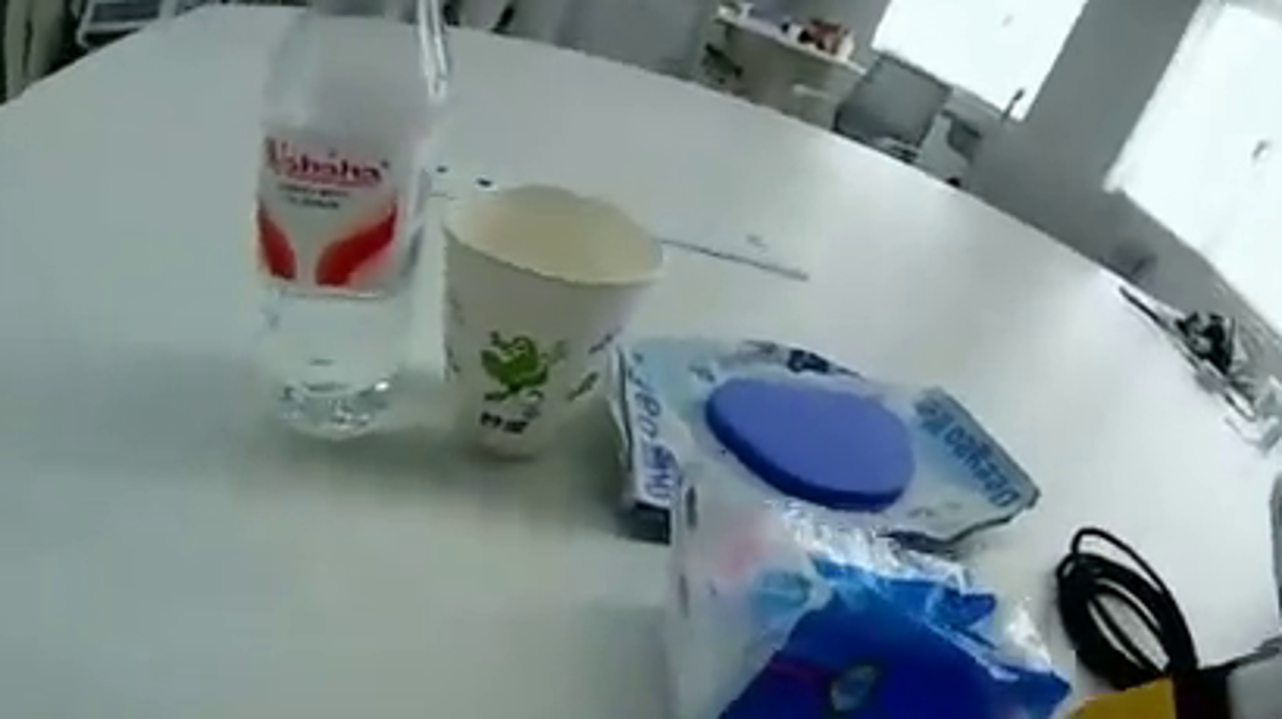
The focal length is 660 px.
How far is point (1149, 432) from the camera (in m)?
0.552
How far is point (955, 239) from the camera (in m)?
0.751
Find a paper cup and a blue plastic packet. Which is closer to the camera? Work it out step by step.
Paper cup: at (536, 311), depth ~ 18.8 cm
Blue plastic packet: at (877, 701), depth ~ 15.6 cm
Compare the depths: 15.6 < 18.8
Closer to the camera: blue plastic packet
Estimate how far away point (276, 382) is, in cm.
19.5
